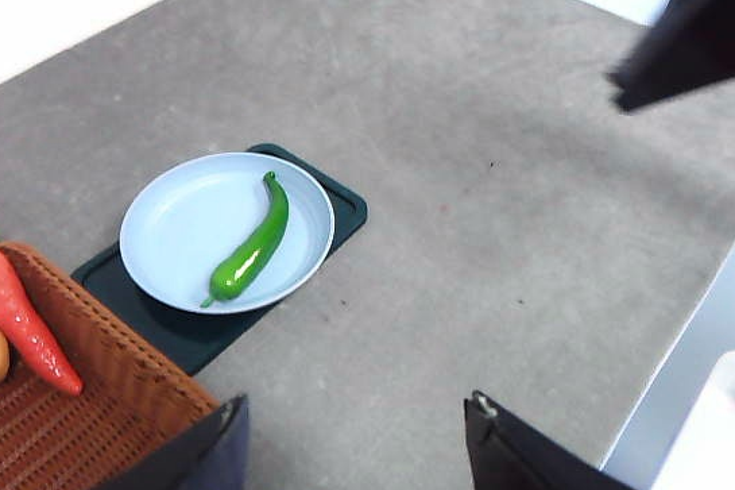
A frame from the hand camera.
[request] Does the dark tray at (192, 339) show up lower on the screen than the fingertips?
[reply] No
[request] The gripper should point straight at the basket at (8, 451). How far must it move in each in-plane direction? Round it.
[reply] Left by 26 cm and down by 20 cm
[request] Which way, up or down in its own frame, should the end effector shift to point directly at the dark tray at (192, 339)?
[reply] Down
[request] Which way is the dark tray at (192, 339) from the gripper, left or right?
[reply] Left
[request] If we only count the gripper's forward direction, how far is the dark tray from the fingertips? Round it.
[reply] Approx. 38 cm
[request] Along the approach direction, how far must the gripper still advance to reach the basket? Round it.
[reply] Approx. 28 cm
